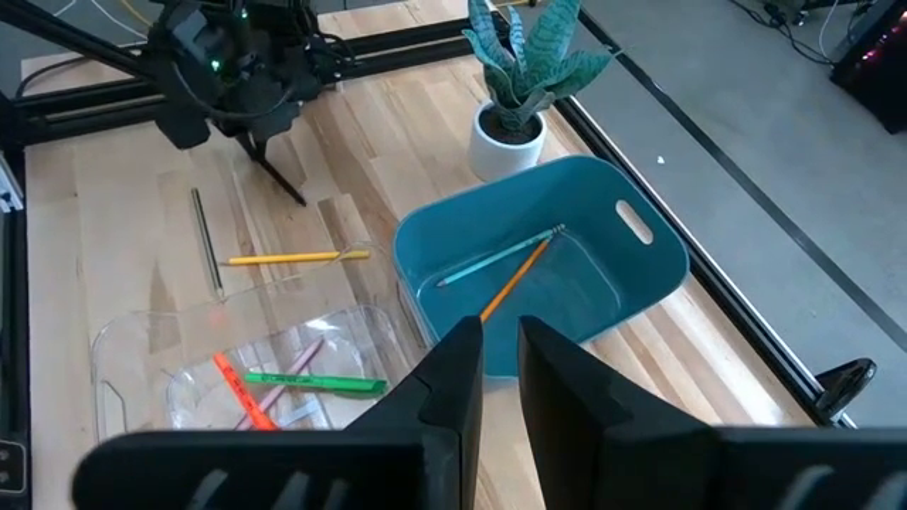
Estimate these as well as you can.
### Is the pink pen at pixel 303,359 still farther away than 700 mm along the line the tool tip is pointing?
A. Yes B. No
B

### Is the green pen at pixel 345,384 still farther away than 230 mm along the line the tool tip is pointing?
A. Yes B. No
A

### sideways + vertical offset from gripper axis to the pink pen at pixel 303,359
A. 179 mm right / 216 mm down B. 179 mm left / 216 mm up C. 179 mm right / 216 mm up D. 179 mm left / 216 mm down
D

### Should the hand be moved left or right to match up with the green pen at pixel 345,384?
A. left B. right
A

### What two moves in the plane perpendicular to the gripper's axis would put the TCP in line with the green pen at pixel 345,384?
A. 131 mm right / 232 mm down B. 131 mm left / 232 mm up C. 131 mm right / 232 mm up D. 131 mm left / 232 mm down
D

